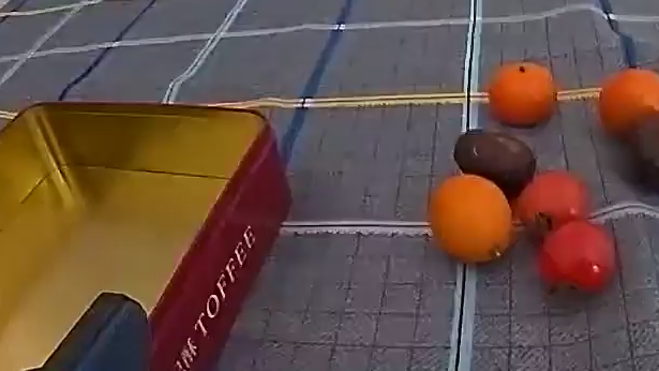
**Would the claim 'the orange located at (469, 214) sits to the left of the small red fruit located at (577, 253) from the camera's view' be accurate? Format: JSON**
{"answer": "yes"}

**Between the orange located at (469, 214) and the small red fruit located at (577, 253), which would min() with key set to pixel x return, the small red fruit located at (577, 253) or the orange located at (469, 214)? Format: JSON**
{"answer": "the orange"}

